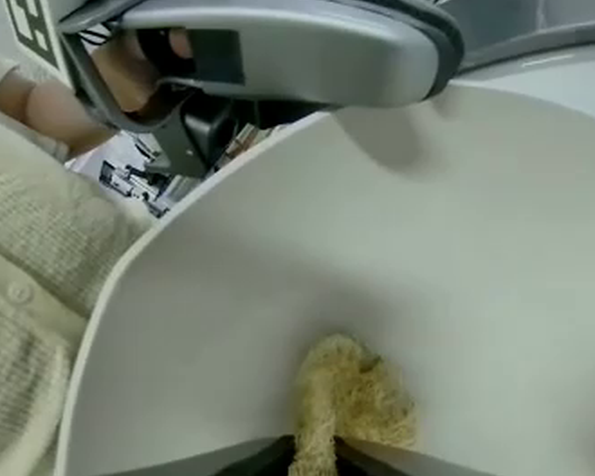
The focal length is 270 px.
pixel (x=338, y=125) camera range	10 centimetres
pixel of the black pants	no black pants in this image
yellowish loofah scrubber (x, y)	(x=343, y=397)
